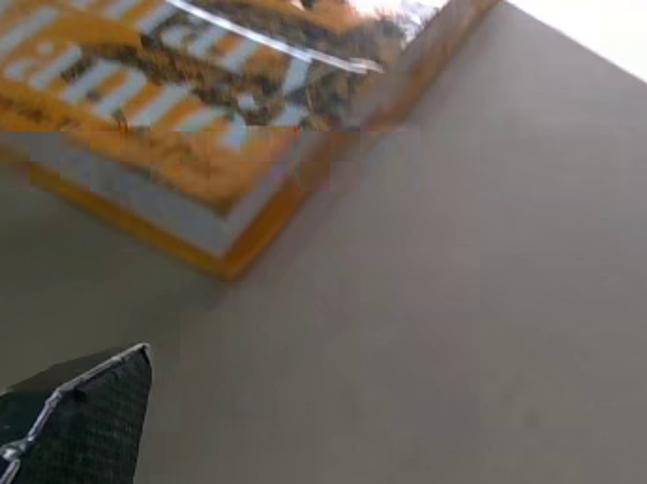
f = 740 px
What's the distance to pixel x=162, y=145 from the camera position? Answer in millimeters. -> 192 mm
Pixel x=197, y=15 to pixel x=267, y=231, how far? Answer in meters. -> 0.076 m
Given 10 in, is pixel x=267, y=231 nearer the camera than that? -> Yes
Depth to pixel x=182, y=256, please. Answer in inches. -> 7.8 in
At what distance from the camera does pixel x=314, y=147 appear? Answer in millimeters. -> 208 mm
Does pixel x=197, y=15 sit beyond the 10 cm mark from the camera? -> Yes
